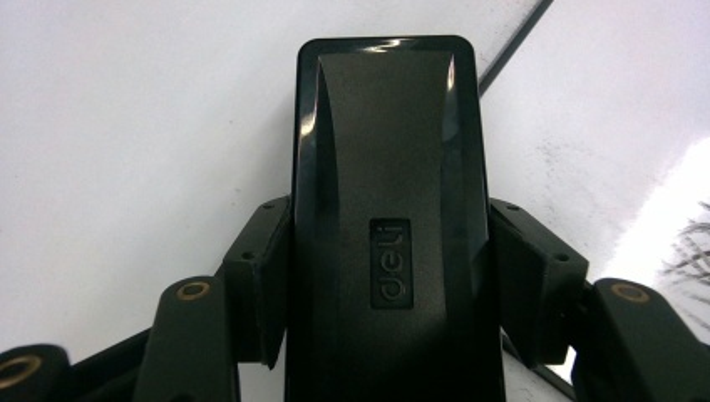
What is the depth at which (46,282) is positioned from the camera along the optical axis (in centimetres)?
13.7

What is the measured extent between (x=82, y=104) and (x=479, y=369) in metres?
0.18

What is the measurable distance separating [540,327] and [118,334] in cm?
13.5

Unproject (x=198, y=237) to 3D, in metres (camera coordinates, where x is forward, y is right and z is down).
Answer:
(0.132, -0.057, 0.013)

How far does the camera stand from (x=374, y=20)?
0.14 m

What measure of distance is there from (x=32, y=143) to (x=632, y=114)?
0.23 meters

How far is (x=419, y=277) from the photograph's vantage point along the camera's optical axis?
7.5 centimetres

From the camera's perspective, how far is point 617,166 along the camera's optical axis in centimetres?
11.5

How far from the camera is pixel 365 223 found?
0.258 ft

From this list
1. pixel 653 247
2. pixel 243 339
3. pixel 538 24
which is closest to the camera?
pixel 243 339

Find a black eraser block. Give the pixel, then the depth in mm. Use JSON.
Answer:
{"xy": [389, 183], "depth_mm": 81}

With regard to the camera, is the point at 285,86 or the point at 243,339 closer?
the point at 243,339

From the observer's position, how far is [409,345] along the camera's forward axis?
71 mm

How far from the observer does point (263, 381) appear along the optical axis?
0.11 meters

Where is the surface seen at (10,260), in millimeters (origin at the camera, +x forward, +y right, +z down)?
(141, -135, 23)

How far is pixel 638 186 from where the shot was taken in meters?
0.11

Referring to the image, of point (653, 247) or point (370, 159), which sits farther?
point (653, 247)

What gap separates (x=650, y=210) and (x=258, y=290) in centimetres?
11.8
